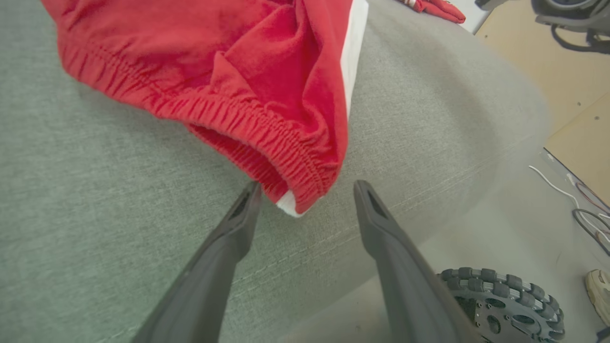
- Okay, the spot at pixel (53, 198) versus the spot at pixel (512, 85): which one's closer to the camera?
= spot at pixel (53, 198)
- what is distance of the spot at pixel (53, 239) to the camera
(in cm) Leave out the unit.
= 8.6
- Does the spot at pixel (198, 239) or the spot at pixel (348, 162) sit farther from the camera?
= spot at pixel (348, 162)
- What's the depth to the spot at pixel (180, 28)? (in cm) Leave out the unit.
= 12.4
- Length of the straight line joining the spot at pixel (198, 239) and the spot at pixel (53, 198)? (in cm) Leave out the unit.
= 6.1
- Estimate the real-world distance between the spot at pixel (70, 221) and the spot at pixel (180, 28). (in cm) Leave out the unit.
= 11.2
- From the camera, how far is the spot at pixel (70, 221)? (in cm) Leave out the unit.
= 9.1
